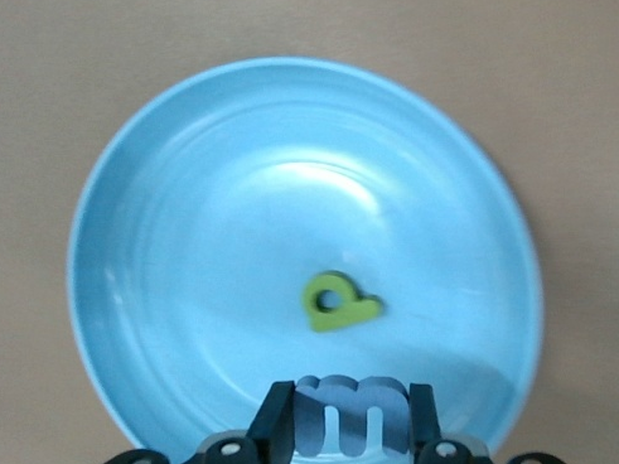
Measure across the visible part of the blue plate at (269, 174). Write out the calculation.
True size ≈ 18.9 cm
Opposite edges: (68, 266), (532, 247)
Size in pixels = √((532 − 68)² + (266 − 247)²) = 464 px
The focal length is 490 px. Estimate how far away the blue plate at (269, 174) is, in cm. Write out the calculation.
Depth = focal length × true size / size in pixels = 490 × 18.9 / 464 = 20.0 cm
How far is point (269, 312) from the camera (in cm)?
21.4
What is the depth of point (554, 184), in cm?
19.4
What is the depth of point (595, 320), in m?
0.20
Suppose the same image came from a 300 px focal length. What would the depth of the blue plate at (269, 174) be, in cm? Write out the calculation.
Depth = focal length × true size / size in pixels = 300 × 18.9 / 464 = 12.2 cm
